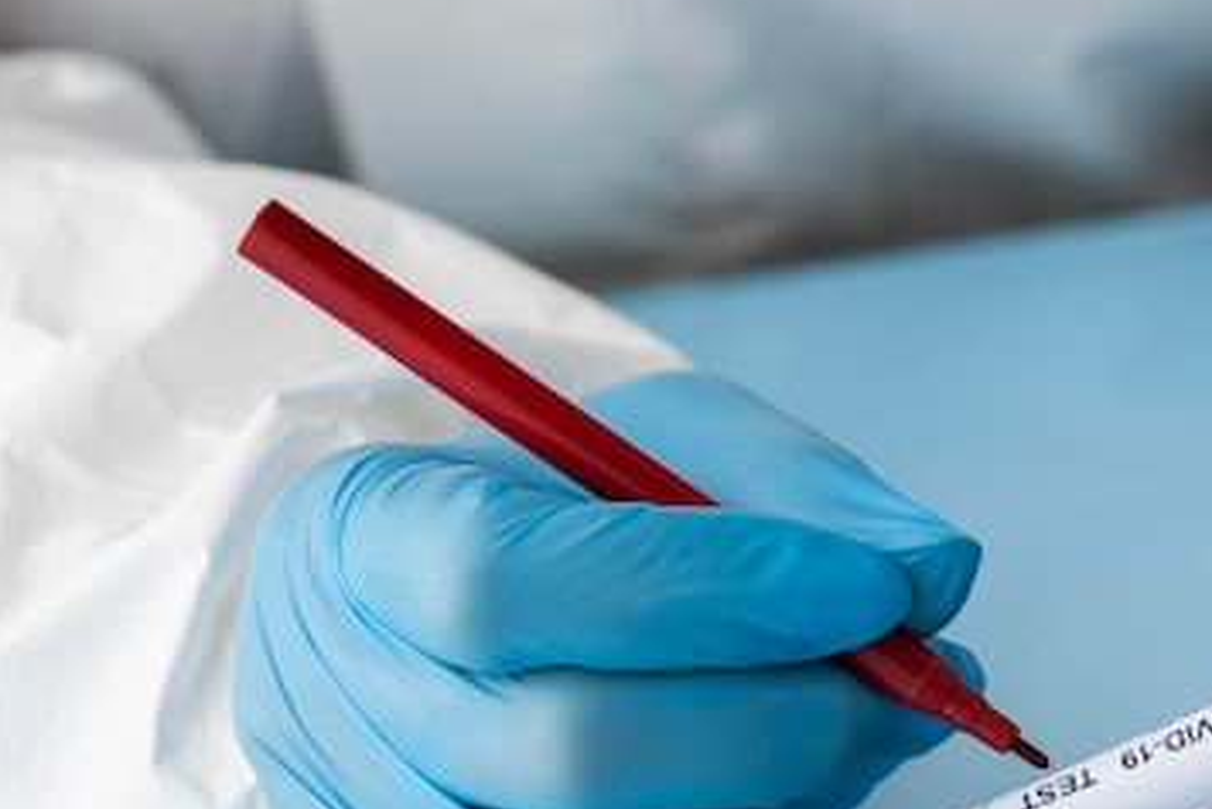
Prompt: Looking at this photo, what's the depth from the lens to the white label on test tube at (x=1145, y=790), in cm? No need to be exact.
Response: 45

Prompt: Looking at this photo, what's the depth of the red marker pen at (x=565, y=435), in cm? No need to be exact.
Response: 47

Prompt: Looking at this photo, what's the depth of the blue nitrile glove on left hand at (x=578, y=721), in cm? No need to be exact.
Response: 45

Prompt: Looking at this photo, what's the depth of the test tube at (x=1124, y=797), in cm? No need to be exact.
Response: 45

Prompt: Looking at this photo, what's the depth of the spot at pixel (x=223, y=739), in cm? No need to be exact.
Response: 50

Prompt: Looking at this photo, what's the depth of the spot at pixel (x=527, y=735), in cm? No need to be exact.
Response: 45

